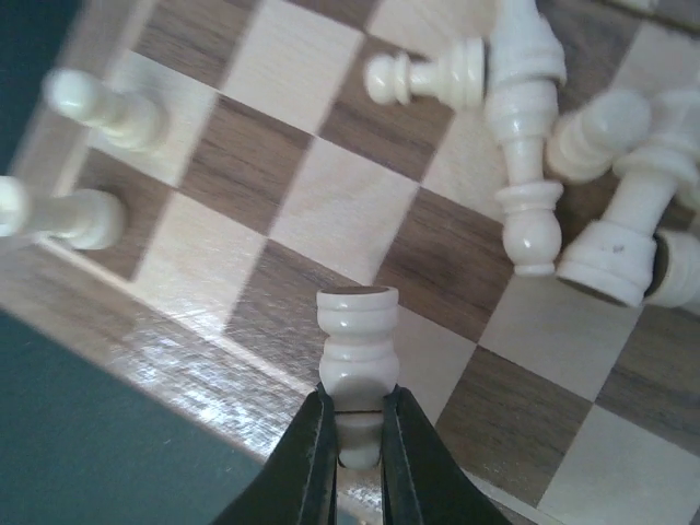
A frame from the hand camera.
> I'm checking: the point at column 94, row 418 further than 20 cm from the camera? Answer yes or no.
no
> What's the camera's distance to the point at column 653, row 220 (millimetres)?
The depth is 90 mm.
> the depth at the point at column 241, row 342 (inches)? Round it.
Close to 5 in.
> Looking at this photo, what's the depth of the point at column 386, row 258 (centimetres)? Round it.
Roughly 11 cm from the viewpoint.
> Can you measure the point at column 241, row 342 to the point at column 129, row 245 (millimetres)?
It comes to 43 mm.
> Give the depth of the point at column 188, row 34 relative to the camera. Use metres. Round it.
Maybe 0.12 m.
